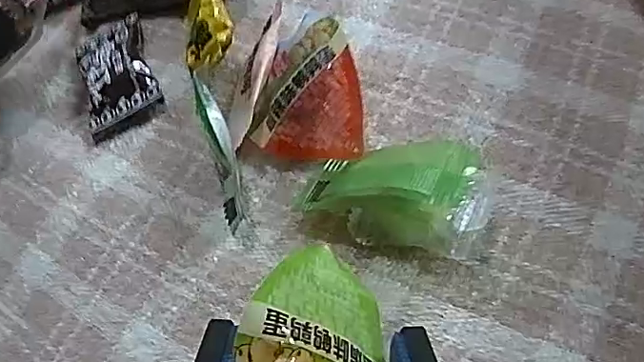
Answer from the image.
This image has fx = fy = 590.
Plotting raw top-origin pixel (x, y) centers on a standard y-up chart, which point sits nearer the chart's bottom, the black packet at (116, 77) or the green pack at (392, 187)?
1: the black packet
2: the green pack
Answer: 1
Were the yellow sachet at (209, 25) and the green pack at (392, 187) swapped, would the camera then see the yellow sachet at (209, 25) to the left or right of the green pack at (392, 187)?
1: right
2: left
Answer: 1
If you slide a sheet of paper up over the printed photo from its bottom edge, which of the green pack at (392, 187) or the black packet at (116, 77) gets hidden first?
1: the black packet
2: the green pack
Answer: 2
